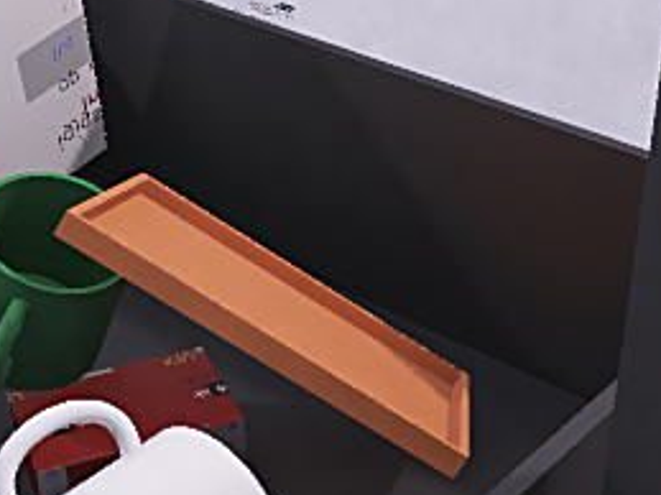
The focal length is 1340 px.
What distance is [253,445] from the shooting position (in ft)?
2.48

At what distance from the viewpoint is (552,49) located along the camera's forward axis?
3.696 feet

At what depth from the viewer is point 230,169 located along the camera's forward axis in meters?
0.92

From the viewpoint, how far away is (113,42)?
953 mm

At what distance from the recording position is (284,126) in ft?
2.86

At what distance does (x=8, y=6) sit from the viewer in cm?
80.2

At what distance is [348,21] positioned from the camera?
4.227 ft

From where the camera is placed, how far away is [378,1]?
4.100 feet

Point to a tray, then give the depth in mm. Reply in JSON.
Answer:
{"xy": [282, 312], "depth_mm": 706}
